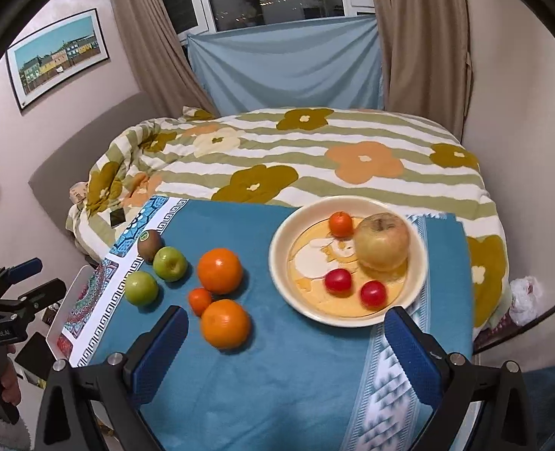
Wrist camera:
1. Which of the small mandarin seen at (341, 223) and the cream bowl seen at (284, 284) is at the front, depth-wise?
cream bowl
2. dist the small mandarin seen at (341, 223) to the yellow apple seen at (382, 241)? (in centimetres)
8.1
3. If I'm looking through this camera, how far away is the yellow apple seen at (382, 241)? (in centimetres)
23.6
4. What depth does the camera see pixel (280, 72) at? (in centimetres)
130.6
